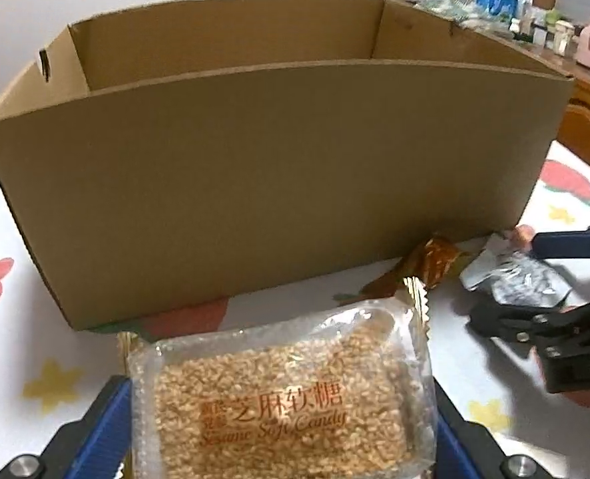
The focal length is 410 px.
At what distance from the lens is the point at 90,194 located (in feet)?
0.481

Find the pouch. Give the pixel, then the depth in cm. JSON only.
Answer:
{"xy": [517, 281], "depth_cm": 21.0}

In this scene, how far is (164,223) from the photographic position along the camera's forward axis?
169 millimetres

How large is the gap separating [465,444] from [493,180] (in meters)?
0.192

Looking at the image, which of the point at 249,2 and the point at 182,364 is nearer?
the point at 182,364

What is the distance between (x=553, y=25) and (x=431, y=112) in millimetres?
1833

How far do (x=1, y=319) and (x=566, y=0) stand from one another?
7.232 feet

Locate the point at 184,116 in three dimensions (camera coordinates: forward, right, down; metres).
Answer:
(0.140, -0.039, -0.045)

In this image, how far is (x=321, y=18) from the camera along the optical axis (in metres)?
0.356

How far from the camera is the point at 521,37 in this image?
143.7 cm

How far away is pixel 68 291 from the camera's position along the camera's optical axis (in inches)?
6.85

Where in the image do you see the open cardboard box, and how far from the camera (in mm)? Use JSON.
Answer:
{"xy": [264, 177], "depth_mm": 172}

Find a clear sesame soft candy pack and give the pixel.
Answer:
[278, 417]

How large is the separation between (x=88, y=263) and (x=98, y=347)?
4.9 centimetres

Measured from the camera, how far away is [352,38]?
1.240ft

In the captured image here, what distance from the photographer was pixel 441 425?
0.285 ft

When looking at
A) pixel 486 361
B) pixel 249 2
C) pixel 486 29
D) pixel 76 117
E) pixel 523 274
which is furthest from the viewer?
pixel 486 29

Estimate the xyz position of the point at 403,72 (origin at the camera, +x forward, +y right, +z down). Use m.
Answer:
(0.158, 0.046, -0.071)

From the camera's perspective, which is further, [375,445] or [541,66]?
[541,66]

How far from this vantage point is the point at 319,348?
0.107m
